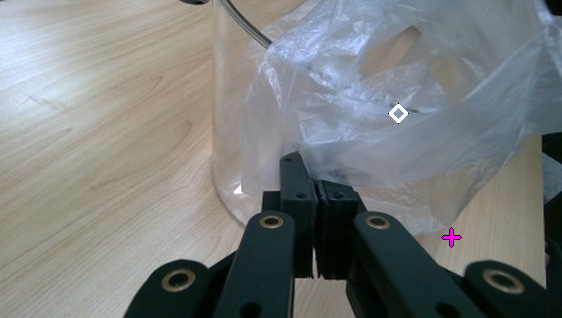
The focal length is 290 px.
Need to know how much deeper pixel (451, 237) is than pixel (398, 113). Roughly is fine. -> About 17 centimeters
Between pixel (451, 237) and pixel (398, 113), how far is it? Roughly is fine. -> About 23 centimeters
